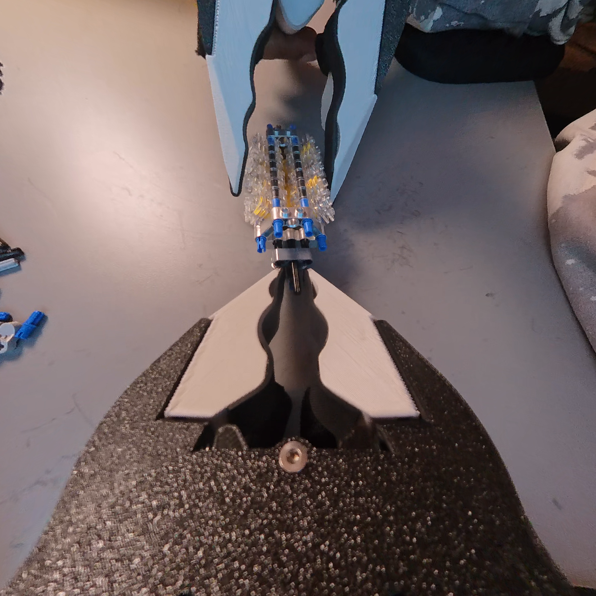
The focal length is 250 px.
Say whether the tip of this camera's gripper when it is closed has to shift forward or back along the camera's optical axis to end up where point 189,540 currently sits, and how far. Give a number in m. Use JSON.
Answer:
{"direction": "back", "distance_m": 0.111}

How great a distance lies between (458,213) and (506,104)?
150 millimetres

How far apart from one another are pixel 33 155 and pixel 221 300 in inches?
6.56

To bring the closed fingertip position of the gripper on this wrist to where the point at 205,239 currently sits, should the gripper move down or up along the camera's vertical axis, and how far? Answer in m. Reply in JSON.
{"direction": "up", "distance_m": 0.025}

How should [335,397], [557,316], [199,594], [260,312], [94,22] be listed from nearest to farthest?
[199,594]
[335,397]
[260,312]
[557,316]
[94,22]

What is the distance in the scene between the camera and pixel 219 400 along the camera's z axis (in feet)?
0.220

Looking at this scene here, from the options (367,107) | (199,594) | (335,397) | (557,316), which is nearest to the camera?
(199,594)

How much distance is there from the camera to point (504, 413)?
0.493 feet

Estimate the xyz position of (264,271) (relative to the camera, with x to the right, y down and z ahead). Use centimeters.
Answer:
(-2.2, -1.7, 16.3)

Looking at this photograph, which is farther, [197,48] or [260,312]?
[197,48]

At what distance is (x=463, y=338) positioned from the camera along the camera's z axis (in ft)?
0.533

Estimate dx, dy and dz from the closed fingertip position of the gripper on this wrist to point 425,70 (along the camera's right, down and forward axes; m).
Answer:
(0.119, -0.199, 0.082)

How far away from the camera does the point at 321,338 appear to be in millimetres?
106

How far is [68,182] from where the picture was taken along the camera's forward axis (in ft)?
0.549

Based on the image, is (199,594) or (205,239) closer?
(199,594)

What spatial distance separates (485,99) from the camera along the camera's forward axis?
0.240 m

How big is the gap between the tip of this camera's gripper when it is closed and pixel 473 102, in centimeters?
25.3

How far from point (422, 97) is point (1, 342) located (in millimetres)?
355

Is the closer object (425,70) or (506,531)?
(506,531)

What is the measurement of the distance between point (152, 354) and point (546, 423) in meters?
0.236

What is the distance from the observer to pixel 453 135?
22.0 centimetres

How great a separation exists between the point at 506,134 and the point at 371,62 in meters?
0.179

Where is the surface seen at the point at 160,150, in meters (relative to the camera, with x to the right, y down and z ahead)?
(-0.101, -0.108, 0.183)

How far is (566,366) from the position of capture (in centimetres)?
16.3

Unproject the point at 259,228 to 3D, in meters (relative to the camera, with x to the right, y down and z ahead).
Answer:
(-0.023, -0.041, 0.146)

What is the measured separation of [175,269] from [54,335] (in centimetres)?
7.1

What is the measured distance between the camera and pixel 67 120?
183 mm
